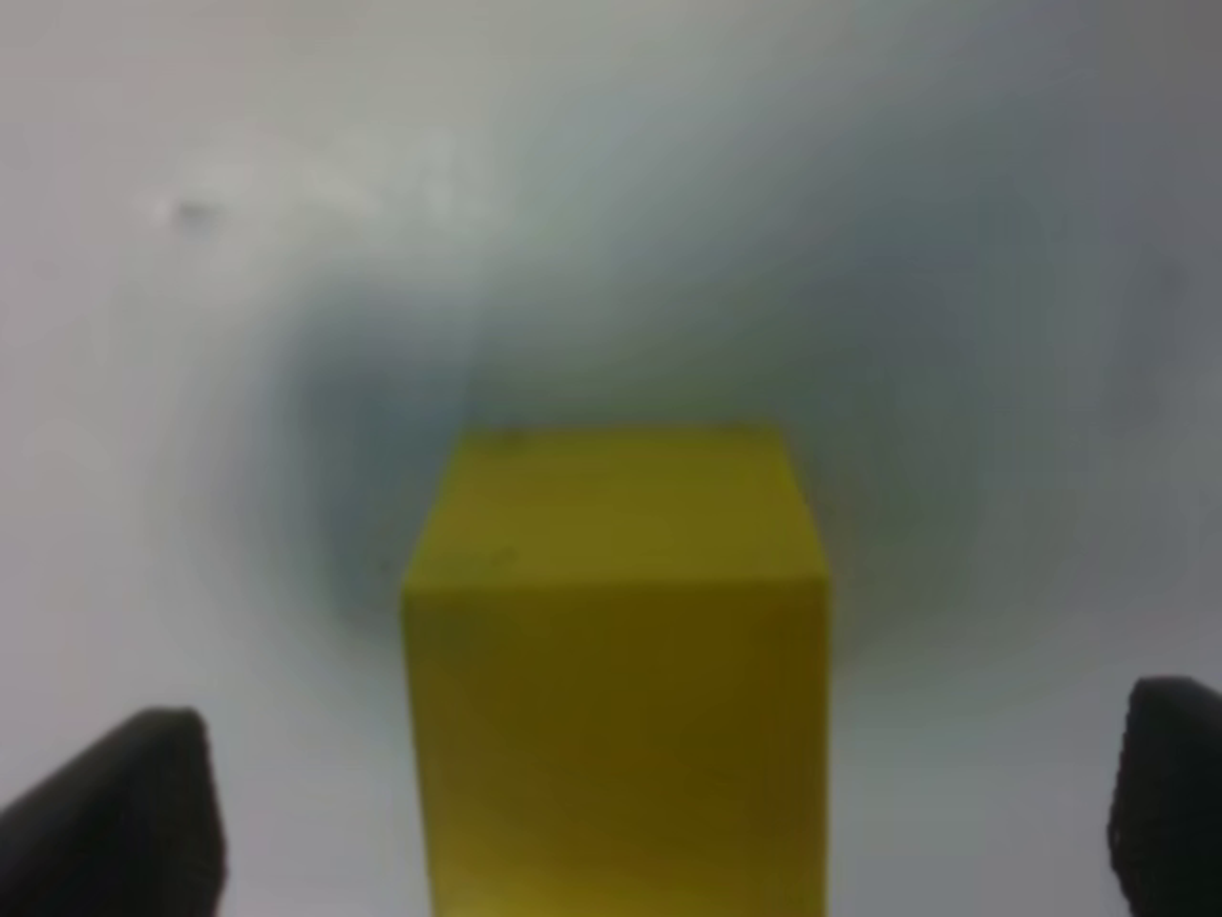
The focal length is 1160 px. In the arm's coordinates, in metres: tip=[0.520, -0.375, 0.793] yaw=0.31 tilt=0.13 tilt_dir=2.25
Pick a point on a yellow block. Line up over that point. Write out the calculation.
Yellow block: pixel (617, 591)
Going straight down, the gripper lands at: (638, 749)
Offset right in the image ≈ -0.002 m
Offset up in the image ≈ 0.024 m
Image right, in the arm's axes = (cos(yaw), sin(yaw)) = (cos(0.31), sin(0.31)) = (0.952, 0.305)
Image up, in the arm's axes = (-sin(yaw), cos(yaw)) = (-0.305, 0.952)
Move = offset right · image right + offset up · image up = -0.002 · (0.952, 0.305) + 0.024 · (-0.305, 0.952) = (-0.009, 0.022) m
New position = tip + move = (0.520, -0.375) + (-0.009, 0.022) = (0.511, -0.353) m
Length of the move = √((-0.009)² + 0.022²) = 0.024 m
Lined up before the move (within 0.02 m)? 0.024 ≥ 0.02, so no
